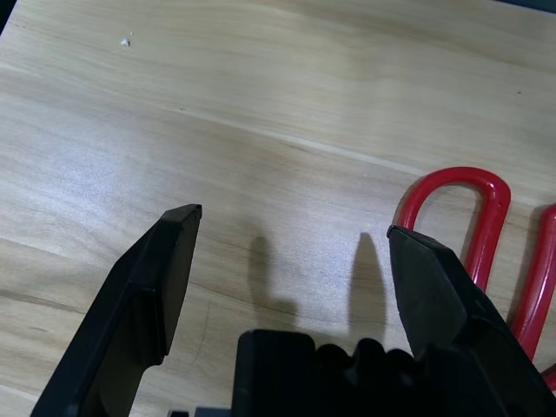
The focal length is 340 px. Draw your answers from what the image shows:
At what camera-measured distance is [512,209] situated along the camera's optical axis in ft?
0.462

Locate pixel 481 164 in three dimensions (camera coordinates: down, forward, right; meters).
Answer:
(-0.021, 0.145, 0.089)

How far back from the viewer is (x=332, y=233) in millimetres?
145

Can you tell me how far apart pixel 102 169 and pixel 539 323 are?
0.644ft

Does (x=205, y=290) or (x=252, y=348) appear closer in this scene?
(x=252, y=348)

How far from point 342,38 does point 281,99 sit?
43mm

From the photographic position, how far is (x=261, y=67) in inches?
6.41

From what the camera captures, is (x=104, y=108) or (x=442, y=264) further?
(x=104, y=108)

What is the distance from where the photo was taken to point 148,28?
17.3cm

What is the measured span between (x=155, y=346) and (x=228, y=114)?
4.37 inches

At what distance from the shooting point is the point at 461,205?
0.143 m

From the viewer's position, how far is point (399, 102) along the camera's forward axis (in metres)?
0.154

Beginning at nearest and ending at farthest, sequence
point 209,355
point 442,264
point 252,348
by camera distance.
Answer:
point 252,348
point 442,264
point 209,355

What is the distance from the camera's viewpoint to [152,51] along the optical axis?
17.0 centimetres

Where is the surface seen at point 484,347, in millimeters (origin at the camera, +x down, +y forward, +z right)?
(29, 72, 45)

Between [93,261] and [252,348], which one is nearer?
[252,348]

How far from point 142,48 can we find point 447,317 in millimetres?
178

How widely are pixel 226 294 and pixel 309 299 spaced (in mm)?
35

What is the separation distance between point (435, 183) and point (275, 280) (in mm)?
77

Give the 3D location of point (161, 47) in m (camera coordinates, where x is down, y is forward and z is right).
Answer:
(-0.084, 0.170, -0.057)

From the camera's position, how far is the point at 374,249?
0.466 ft

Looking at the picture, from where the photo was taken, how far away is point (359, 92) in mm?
156

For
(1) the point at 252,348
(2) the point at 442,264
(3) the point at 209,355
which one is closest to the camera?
(1) the point at 252,348
